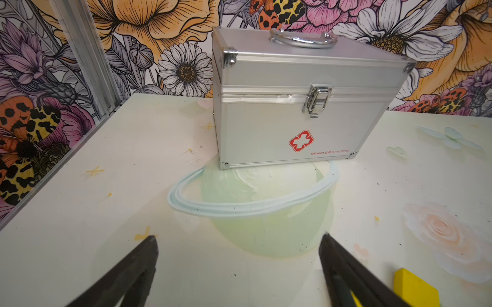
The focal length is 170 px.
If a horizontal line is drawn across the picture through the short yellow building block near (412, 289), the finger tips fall above it.
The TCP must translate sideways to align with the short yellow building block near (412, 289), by 17.0 cm right.
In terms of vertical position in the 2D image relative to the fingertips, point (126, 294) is further down.
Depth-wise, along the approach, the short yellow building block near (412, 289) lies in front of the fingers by 3.0 cm.
